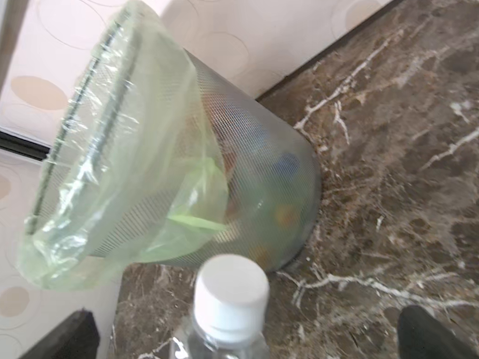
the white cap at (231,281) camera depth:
13.3 centimeters
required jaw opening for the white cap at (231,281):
3.0 centimeters
